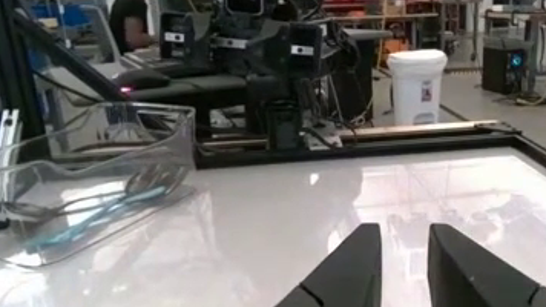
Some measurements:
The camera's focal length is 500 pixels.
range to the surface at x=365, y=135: 83.3 cm
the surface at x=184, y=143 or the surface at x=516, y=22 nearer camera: the surface at x=184, y=143
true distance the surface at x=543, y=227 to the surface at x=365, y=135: 38.2 cm
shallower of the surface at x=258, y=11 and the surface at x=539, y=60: the surface at x=258, y=11
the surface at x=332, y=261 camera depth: 8.3 cm
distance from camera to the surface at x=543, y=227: 49.0 cm
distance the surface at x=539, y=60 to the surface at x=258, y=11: 488.2 cm
